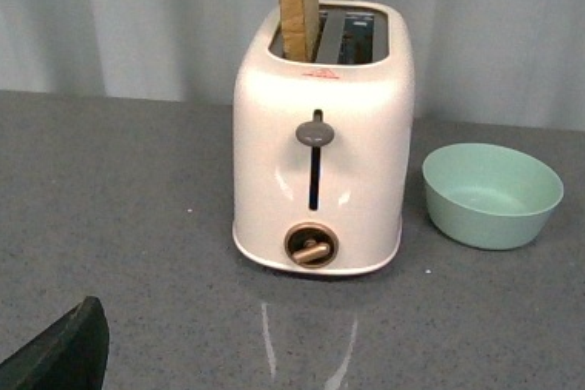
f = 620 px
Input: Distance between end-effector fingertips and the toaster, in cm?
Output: 29.5
